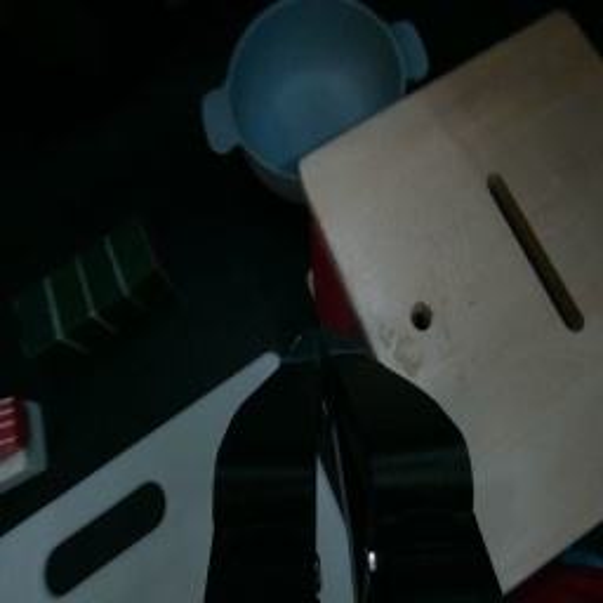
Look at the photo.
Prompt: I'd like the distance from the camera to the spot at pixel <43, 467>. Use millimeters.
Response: 268 mm

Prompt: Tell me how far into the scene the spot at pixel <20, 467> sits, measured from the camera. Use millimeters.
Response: 256 mm

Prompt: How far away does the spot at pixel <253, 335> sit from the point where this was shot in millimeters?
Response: 284 mm

